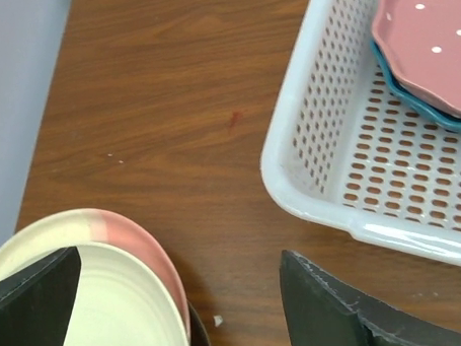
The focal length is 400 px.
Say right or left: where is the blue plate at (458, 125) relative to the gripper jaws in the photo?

right

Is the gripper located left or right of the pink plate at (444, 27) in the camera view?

left

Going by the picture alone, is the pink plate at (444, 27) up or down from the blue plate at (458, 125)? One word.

up

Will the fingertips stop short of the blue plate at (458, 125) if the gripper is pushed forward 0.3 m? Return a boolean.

false

